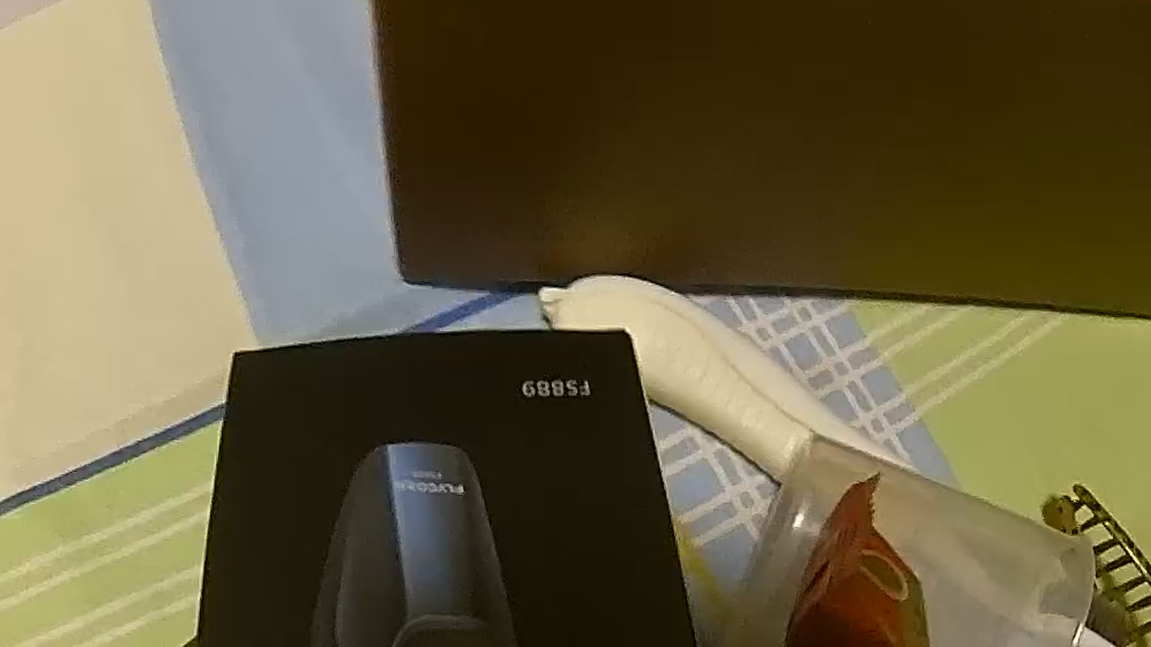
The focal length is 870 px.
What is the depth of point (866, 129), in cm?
14.6
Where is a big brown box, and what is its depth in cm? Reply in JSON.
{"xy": [816, 88], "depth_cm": 13.6}
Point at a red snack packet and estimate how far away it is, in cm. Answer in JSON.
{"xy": [862, 607], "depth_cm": 13.2}
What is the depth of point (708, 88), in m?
0.14
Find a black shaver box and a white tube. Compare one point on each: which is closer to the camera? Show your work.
Black shaver box: at (447, 561), depth ≈ 10.7 cm
White tube: at (699, 366), depth ≈ 19.2 cm
Compare the depths: 10.7 < 19.2
Closer: black shaver box
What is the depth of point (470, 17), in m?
0.12
